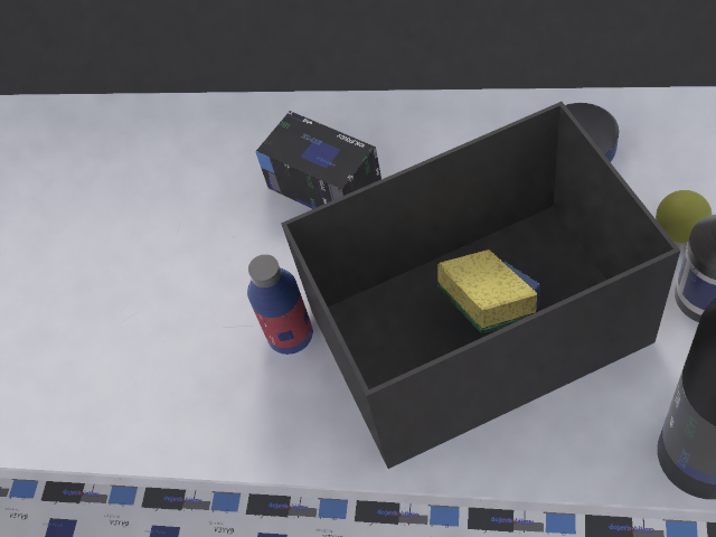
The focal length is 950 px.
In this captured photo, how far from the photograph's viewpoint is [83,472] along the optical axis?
3.174 feet

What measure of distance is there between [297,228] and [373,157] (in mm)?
197

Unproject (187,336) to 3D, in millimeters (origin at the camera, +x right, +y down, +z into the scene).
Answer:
(-187, 74, 1038)

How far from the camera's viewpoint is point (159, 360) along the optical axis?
1.026 metres

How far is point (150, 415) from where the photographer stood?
992 mm

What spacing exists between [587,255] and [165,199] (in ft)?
1.651

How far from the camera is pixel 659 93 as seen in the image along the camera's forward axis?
1133 mm

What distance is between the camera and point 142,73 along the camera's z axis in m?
1.577

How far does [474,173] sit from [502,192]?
0.061 m

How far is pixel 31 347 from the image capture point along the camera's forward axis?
1.058 m

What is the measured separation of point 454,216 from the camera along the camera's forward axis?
0.997m

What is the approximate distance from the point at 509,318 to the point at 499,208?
0.164 m

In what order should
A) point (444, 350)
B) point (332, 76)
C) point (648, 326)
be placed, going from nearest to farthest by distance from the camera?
point (648, 326), point (444, 350), point (332, 76)

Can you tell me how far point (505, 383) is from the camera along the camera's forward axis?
882 mm

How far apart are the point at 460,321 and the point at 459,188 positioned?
0.143 metres

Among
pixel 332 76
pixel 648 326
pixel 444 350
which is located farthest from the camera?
pixel 332 76

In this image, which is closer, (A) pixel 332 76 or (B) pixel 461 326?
(B) pixel 461 326

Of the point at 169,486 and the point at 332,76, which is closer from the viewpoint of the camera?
the point at 169,486

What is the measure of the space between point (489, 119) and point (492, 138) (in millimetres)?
236

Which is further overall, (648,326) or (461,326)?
(461,326)

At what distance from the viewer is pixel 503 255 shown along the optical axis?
103.6 cm

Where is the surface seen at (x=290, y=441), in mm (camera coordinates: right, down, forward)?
(-68, 175, 955)

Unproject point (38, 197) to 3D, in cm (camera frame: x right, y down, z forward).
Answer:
(-39.7, -8.8, 117.6)
